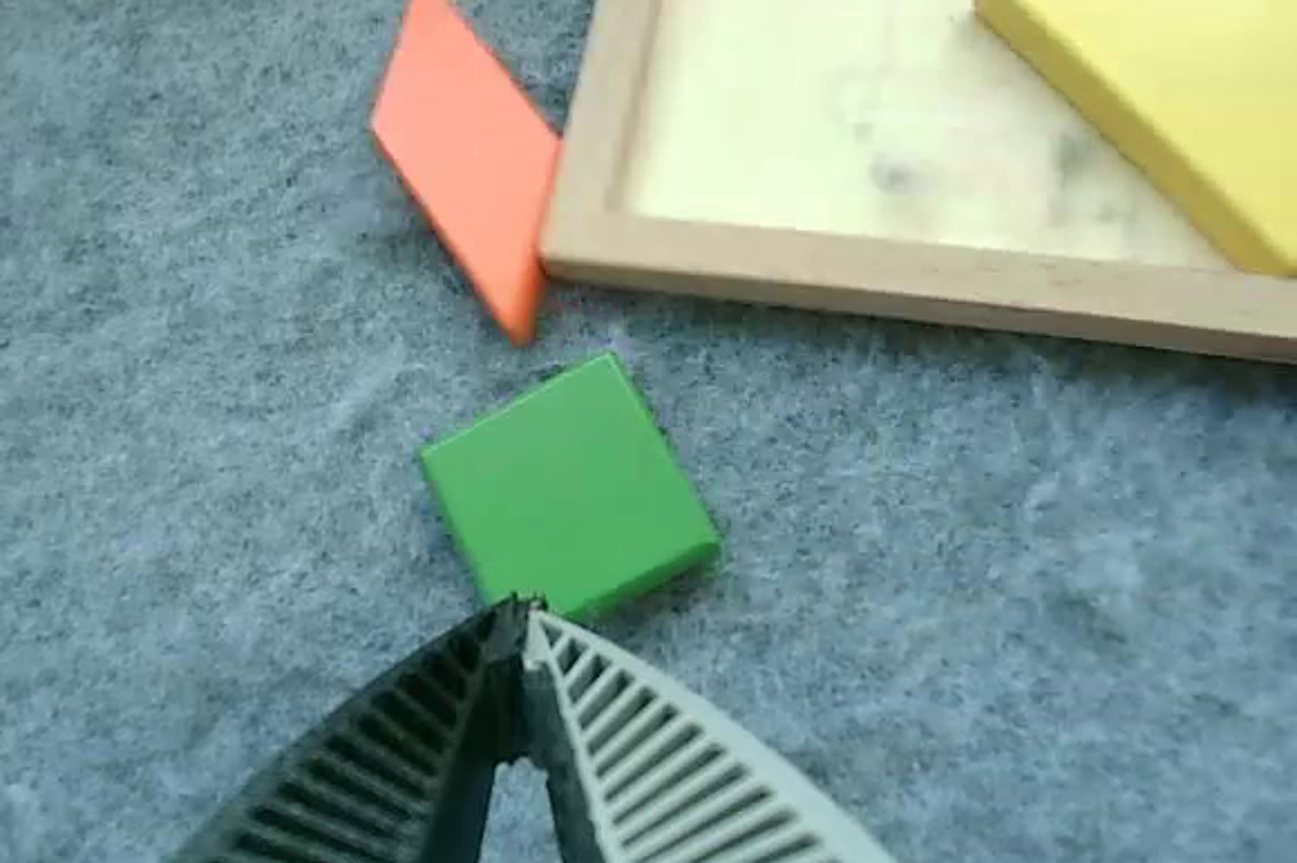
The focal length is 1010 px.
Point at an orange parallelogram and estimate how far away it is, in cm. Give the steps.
Location: (466, 150)
Opposite edges: (415, 195), (541, 110)
Size in the image = sqrt((541 - 415)**2 + (195 - 110)**2) = 152 px
Actual size ~ 2.6 cm
Distance from the camera = focal length * actual size / size in the image = 1010 * 2.6 / 152 = 17.3 cm
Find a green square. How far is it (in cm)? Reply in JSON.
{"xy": [571, 488], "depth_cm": 15.1}
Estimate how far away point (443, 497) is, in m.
0.154
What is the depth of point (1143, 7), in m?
0.161
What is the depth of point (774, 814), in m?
0.087
